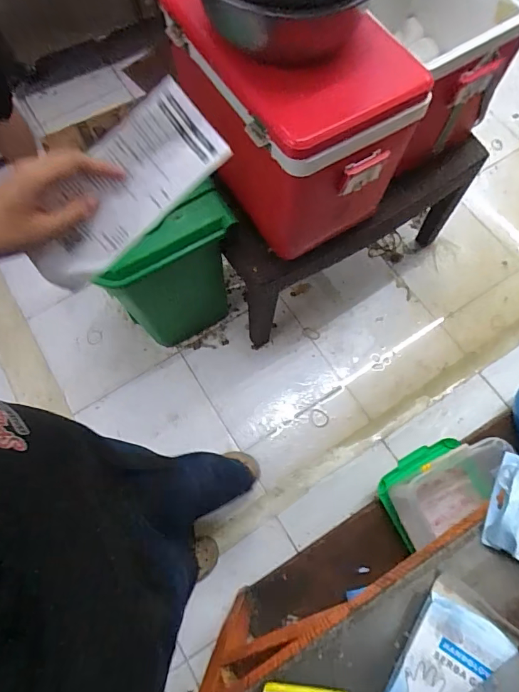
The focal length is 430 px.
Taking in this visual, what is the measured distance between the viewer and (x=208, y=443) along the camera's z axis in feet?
4.670

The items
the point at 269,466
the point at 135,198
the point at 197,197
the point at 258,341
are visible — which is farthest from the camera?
the point at 258,341

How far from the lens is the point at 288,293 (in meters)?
1.574

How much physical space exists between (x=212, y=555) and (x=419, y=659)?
0.898m

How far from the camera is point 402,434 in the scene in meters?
1.393

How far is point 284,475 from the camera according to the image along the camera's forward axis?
1.367 meters

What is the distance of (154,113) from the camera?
0.386 m

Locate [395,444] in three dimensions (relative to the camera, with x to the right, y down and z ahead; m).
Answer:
(0.436, 0.314, 1.384)

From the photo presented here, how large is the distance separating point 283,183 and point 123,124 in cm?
52.2

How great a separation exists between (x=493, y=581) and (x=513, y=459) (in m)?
0.148

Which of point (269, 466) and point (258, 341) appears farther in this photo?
point (258, 341)

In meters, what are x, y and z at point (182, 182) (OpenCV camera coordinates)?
(-0.073, -0.154, 0.406)

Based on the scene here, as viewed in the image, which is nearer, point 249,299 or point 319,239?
point 319,239

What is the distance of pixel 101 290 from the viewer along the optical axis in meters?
1.548

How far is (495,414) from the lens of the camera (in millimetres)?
1380

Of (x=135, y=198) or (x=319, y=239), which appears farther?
(x=319, y=239)

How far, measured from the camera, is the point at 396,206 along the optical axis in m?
1.206

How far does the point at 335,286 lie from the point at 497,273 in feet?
1.984

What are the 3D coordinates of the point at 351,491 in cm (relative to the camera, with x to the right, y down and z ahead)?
(28.4, 44.8, 133.1)

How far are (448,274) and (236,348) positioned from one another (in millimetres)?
832

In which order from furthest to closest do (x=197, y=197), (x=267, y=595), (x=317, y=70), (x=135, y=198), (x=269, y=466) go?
(x=269, y=466) → (x=267, y=595) → (x=197, y=197) → (x=317, y=70) → (x=135, y=198)

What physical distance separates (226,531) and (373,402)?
2.043ft

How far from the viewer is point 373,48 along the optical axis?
2.712 feet
